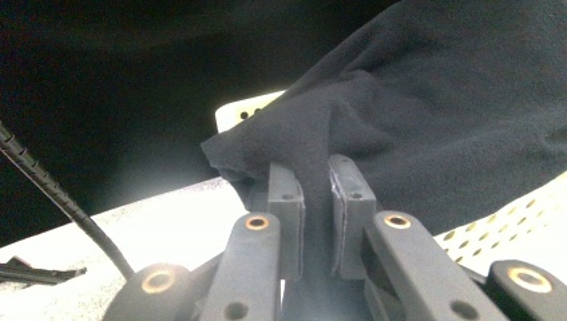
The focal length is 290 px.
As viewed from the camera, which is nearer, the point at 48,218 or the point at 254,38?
the point at 254,38

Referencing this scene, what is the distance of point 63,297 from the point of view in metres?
1.050

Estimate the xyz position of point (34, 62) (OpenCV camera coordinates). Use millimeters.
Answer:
(-718, -282, 832)

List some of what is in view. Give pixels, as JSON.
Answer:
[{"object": "cloth", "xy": [433, 113]}]

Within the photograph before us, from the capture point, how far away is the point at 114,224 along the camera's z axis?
1.271 m

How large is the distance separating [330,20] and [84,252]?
1.341 m

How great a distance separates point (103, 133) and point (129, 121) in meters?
0.101

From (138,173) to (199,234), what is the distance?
0.339 m

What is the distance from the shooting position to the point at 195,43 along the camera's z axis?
35.85 inches

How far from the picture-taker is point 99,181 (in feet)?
3.665

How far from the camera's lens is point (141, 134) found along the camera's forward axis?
3.401 ft

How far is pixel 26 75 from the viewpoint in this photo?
0.846 metres

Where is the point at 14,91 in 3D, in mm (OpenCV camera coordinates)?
(-802, -204, 862)

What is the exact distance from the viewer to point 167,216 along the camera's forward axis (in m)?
1.223

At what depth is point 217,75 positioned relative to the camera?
3.230 feet

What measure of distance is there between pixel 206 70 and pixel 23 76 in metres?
0.523

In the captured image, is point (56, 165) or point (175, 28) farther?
point (56, 165)

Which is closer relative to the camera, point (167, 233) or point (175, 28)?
point (175, 28)
